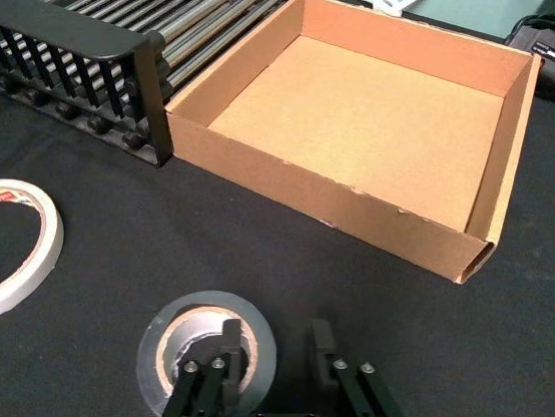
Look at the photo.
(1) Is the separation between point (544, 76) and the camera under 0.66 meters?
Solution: Yes
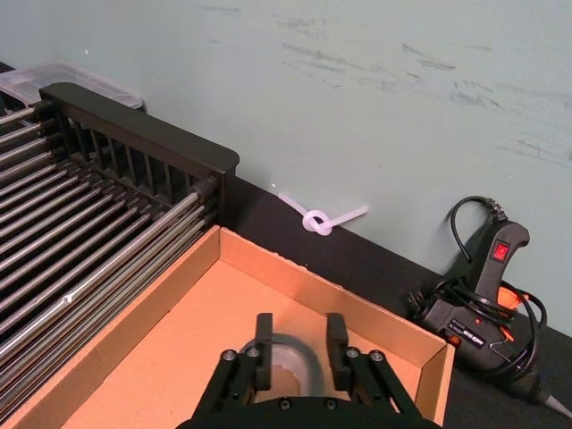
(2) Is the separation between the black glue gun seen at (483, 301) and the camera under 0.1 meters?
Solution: No
